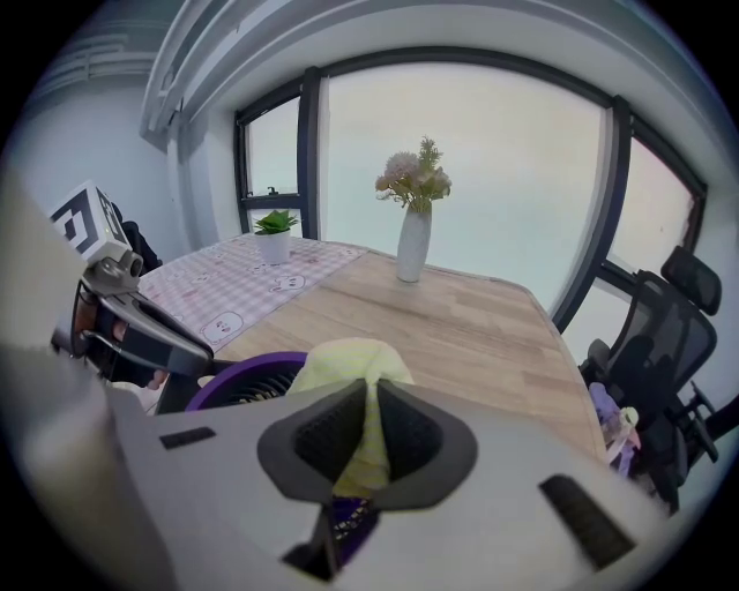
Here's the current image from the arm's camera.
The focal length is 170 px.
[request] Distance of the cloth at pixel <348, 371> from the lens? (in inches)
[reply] 4.9 inches
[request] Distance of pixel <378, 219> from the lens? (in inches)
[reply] 40.1 inches
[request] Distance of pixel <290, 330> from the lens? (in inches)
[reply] 10.7 inches
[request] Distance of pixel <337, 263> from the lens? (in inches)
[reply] 20.5 inches
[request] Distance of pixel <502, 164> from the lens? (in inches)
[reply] 23.2 inches
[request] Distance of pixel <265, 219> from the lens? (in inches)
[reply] 16.4 inches
